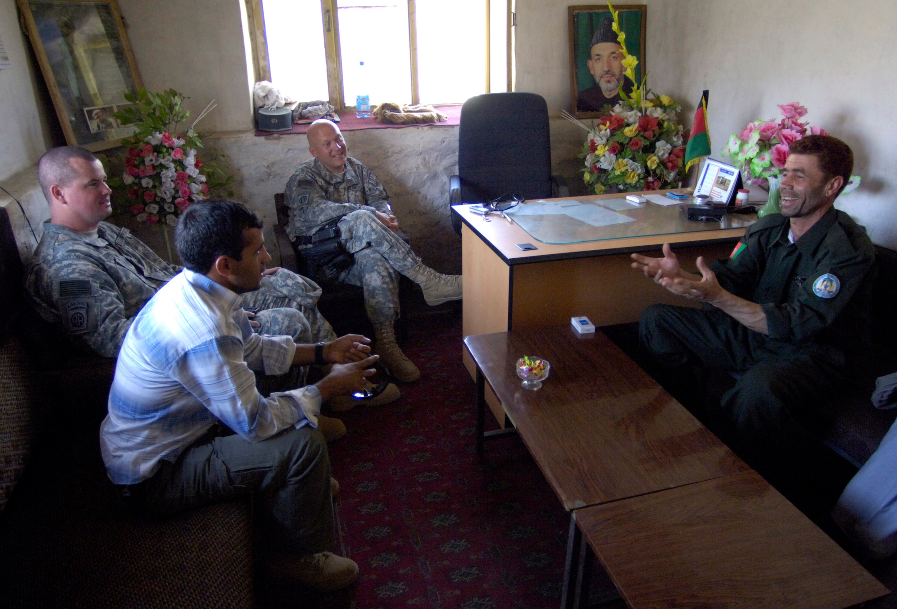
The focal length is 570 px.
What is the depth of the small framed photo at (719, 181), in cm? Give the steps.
Edges: (725, 163), (711, 201)
True span ≈ 17.7 cm
Apparent span = sqrt((725 - 711)^2 + (201 - 163)^2) = 40 px
Depth = focal length * true span / apparent span = 570 * 17.7 / 40 = 252.2 cm
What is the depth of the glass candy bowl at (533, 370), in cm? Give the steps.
Edges: (534, 356), (534, 390)
True span ≈ 9.7 cm
Apparent span = 390 - 356 = 34 px
Depth = focal length * true span / apparent span = 570 * 9.7 / 34 = 162.6 cm
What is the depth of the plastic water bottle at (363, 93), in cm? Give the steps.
Edges: (363, 61), (363, 117)
True span ≈ 35.5 cm
Apparent span = 117 - 61 = 56 px
Depth = focal length * true span / apparent span = 570 * 35.5 / 56 = 361.3 cm
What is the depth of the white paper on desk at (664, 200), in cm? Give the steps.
Edges: (644, 195), (677, 204)
True span ≈ 15.5 cm
Apparent span = sqrt((677 - 644)^2 + (204 - 195)^2) = 34 px
Depth = focal length * true span / apparent span = 570 * 15.5 / 34 = 259.9 cm
